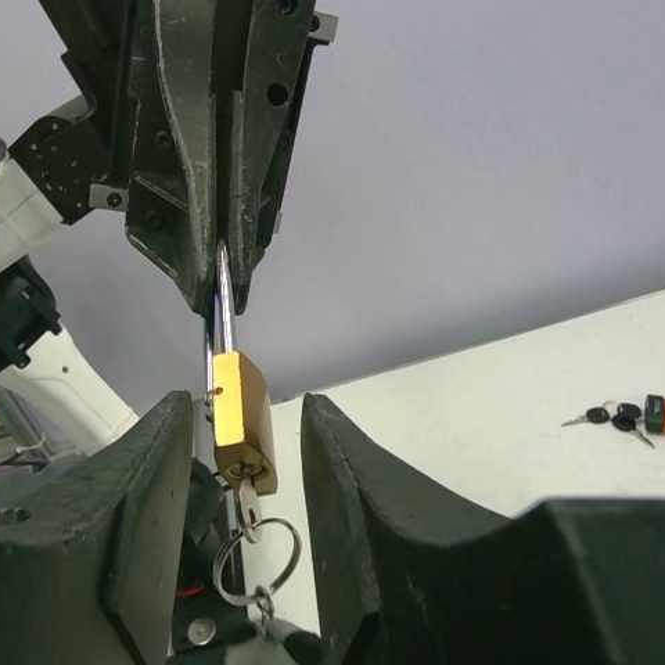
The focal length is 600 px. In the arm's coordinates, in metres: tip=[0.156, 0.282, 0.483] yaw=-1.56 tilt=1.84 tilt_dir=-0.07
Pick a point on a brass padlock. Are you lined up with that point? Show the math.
Brass padlock: at (243, 432)
Where the gripper would land, going straight down: (245, 405)
Error right in the image ≈ 0.003 m
Error up in the image ≈ -0.022 m
Image right, in the arm's axes = (cos(yaw), sin(yaw)) = (cos(-1.56), sin(-1.56)) = (0.011, -1.000)
Image up, in the arm's axes = (-sin(yaw), cos(yaw)) = (1.000, 0.011)
Move = error right · image right + error up · image up = 0.003 · (0.011, -1.000) + (-0.022) · (1.000, 0.011) = (-0.022, -0.003) m
Target = tip + move = (0.156, 0.282) + (-0.022, -0.003) = (0.134, 0.279) m
Distance to move = √((-0.022)² + (-0.003)²) = 0.022 m
Lined up (within 0.02 m)? 0.022 ≥ 0.02, so no
